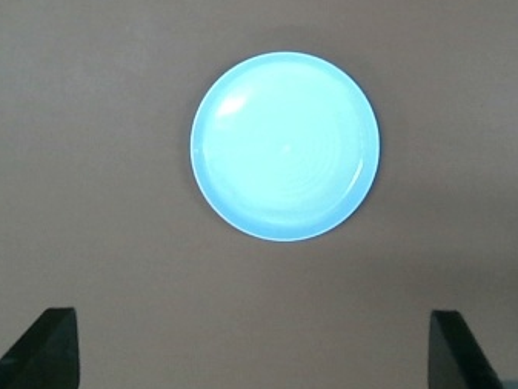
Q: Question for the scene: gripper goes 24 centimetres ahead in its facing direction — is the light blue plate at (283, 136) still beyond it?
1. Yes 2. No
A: 1
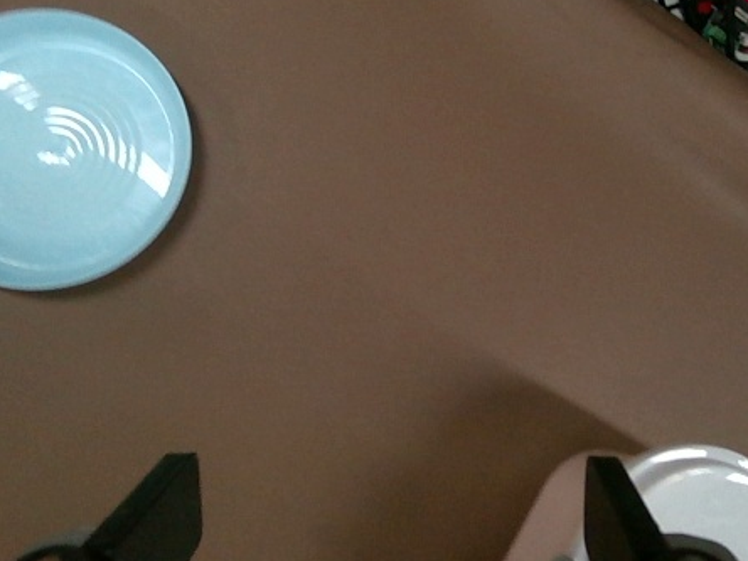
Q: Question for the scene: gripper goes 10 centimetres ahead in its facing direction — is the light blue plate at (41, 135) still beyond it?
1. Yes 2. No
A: 1
